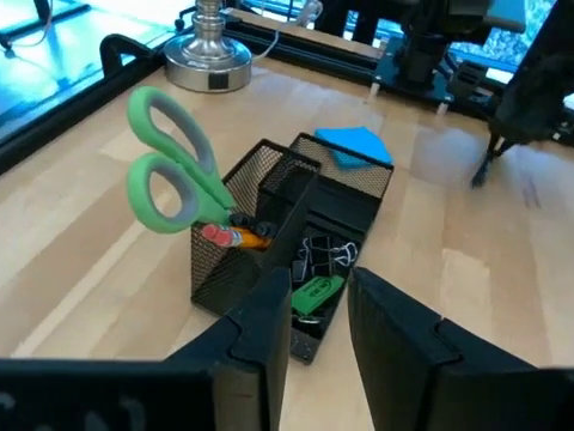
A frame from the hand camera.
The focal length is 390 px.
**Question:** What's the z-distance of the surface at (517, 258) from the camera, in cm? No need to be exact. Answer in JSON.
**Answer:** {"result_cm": 40}

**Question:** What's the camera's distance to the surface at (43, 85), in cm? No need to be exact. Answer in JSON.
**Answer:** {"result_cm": 209}

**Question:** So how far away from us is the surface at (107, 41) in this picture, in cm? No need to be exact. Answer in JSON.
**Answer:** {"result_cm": 54}

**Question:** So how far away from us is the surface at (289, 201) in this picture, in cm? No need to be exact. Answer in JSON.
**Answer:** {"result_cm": 32}

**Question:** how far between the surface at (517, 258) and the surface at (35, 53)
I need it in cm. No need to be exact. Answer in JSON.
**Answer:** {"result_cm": 284}

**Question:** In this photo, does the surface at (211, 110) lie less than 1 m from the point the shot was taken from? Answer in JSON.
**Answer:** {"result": true}

